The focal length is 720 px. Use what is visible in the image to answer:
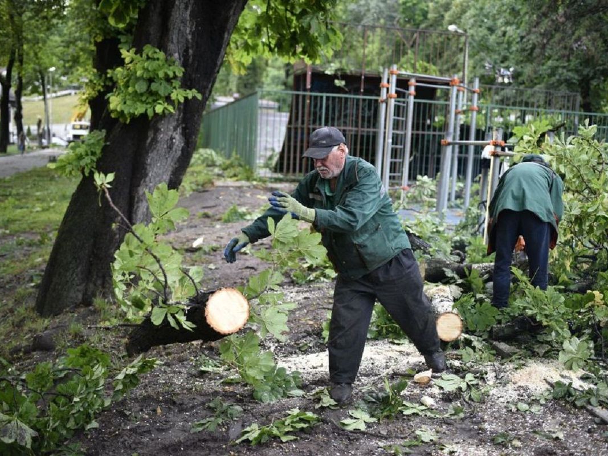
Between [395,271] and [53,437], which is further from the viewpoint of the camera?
[395,271]

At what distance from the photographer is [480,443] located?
14.0ft

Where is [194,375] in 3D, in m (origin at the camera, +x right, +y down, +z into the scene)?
(-0.84, 1.14, 5.58)

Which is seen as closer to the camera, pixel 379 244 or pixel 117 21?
pixel 379 244

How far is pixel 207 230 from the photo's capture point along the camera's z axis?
11.7 metres

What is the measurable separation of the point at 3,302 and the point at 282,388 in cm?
481

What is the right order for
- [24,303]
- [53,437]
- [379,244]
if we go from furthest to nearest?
1. [24,303]
2. [379,244]
3. [53,437]

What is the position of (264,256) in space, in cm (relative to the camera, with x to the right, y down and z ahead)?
(-25, 18, 458)

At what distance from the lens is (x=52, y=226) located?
46.6 feet

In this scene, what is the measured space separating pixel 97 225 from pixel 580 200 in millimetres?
4892

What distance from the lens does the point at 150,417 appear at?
4.72 meters

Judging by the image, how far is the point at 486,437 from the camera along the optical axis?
4.35 m

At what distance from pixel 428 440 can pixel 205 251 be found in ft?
20.3

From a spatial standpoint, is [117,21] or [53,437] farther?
[117,21]

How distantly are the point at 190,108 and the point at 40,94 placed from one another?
4515 centimetres

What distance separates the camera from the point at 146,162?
7.42 meters

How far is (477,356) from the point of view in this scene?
565 centimetres

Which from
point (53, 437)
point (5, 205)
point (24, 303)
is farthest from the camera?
point (5, 205)

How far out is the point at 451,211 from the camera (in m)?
13.7

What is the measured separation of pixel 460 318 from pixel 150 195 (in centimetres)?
278

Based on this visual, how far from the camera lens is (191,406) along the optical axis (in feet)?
15.9

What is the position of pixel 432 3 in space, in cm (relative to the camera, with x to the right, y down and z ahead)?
(680, -1190, 3829)

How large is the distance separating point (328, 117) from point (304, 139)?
128 cm
